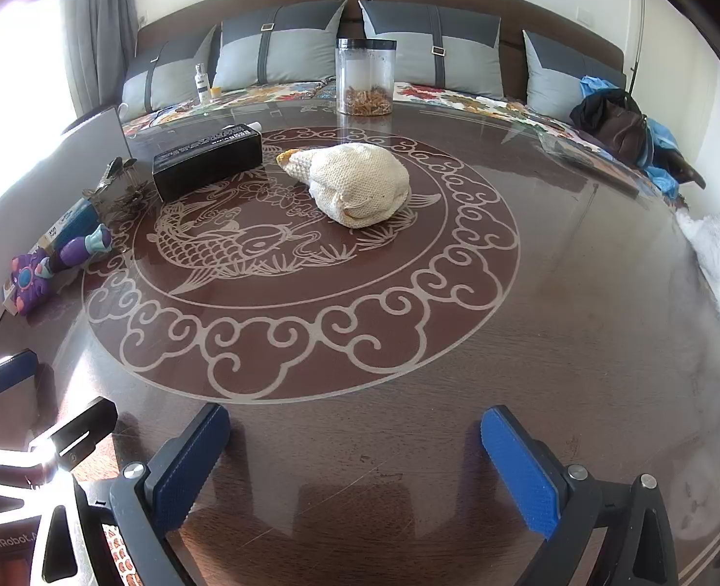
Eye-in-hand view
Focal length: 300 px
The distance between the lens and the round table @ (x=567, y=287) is 16.2 centimetres.
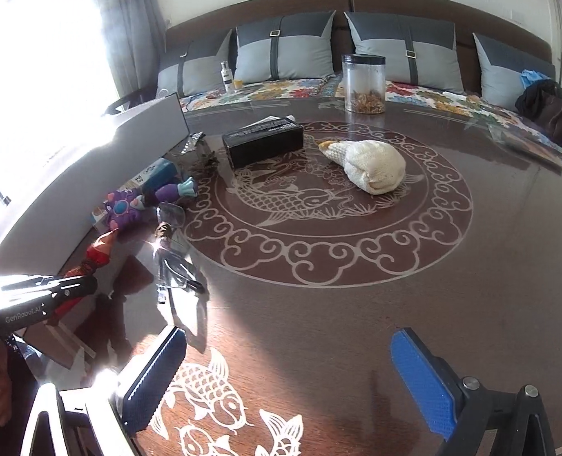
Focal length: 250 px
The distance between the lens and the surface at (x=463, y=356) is 11.5 centimetres.
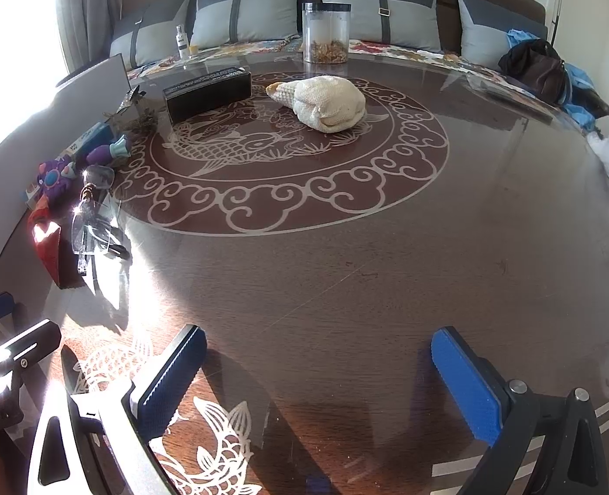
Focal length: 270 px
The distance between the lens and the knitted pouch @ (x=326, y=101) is 19.3 centimetres.
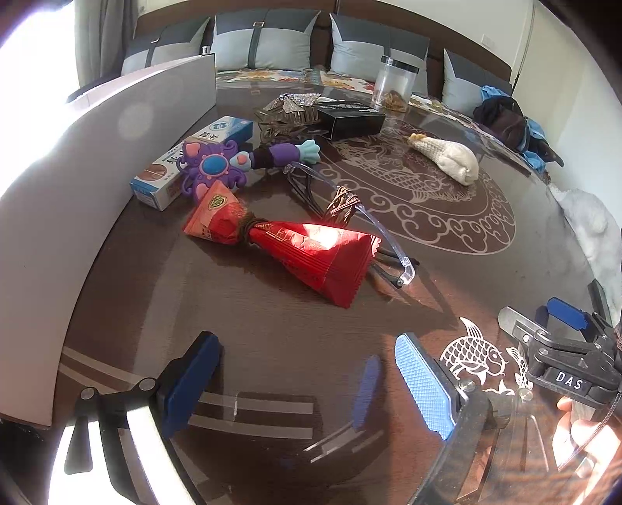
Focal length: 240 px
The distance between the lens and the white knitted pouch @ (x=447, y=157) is 23.8 centimetres.
